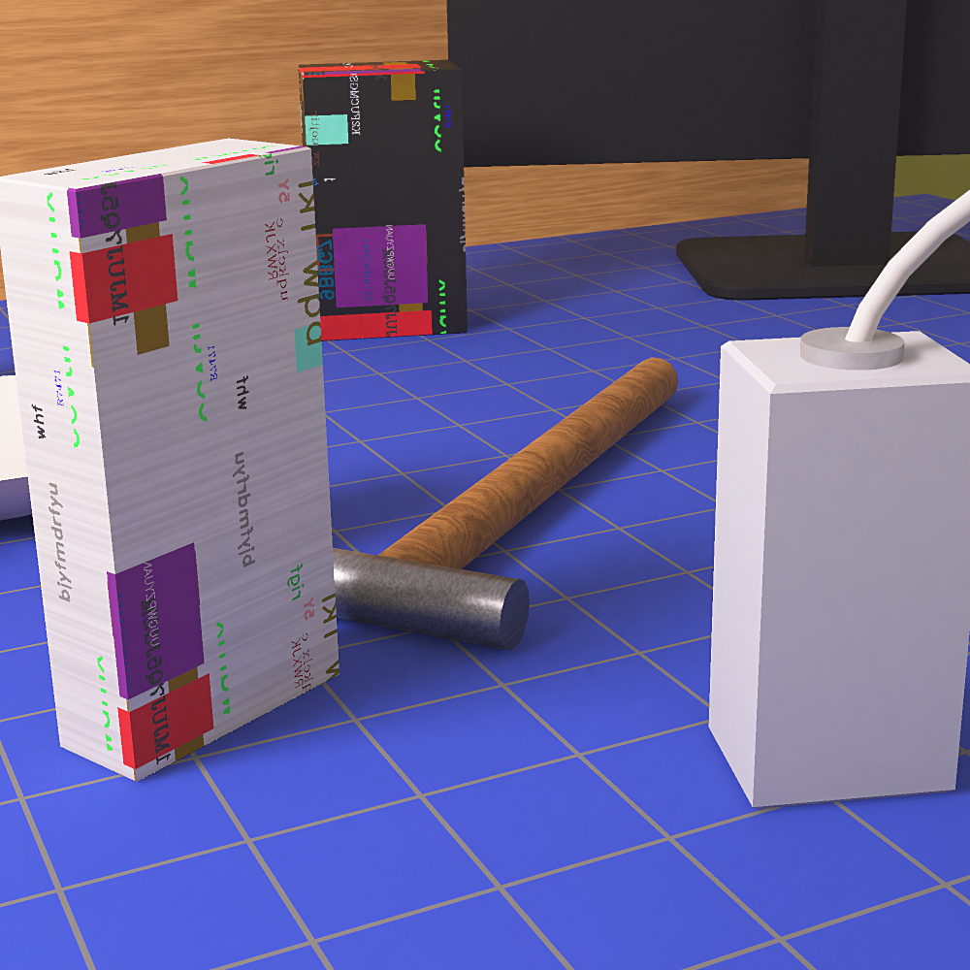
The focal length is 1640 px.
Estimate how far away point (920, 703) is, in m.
0.492
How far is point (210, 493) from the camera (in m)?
0.520
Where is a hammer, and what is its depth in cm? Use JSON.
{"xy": [482, 519], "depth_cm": 67.7}
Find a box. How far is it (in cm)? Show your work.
Position in the image: (174, 440)
Endpoints: (149, 151), (220, 736)
Apparent size = sqrt((220 - 149)**2 + (736 - 151)**2) = 589 px
Actual size ~ 19.1 cm
Depth = focal length * actual size / apparent size = 1640 * 19.1 / 589 = 53.2 cm
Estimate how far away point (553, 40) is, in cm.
112.3
